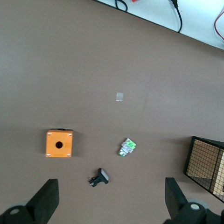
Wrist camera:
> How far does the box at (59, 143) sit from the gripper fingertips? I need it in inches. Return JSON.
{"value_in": 16.8}
